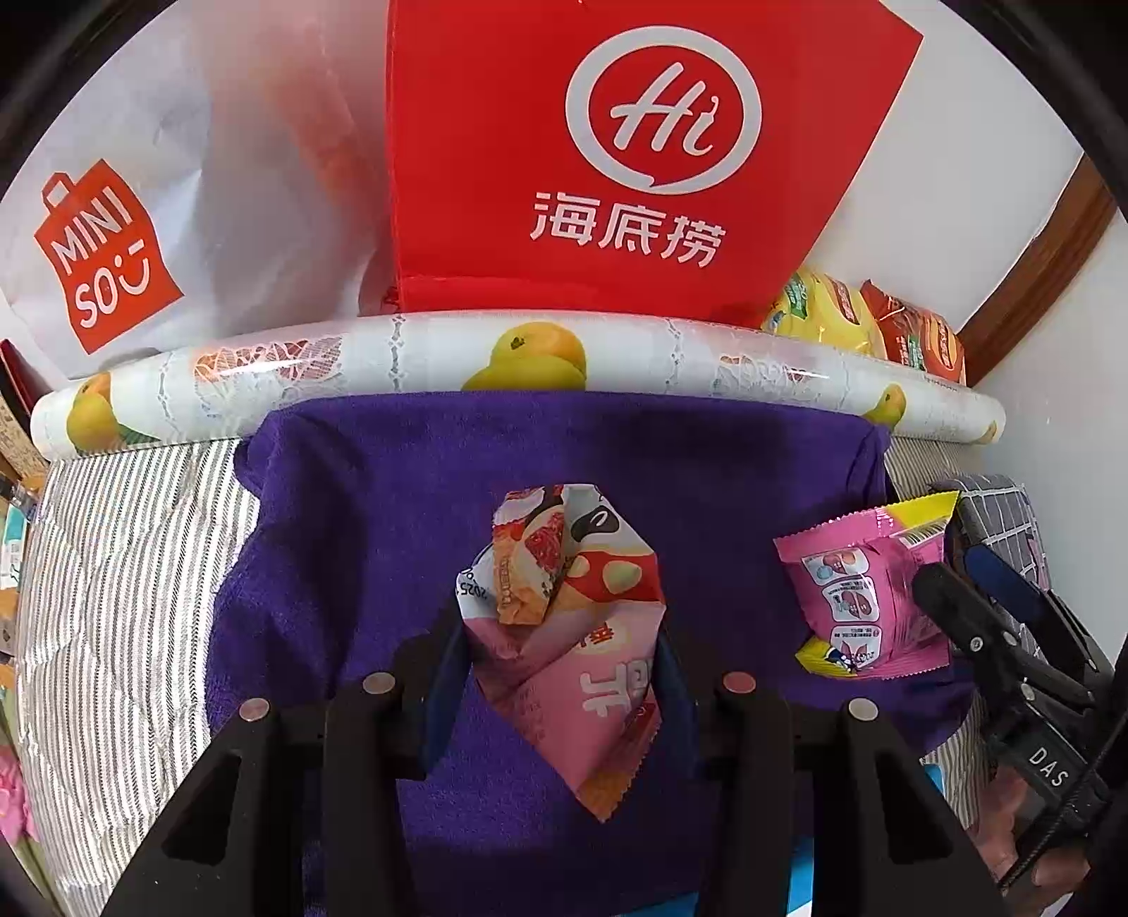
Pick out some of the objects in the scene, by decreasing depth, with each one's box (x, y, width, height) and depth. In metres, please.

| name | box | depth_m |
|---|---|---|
| yellow chip bag | [761, 267, 125, 92] | 0.262 |
| purple towel | [207, 392, 764, 525] | 0.176 |
| rolled plastic tablecloth | [32, 311, 973, 149] | 0.147 |

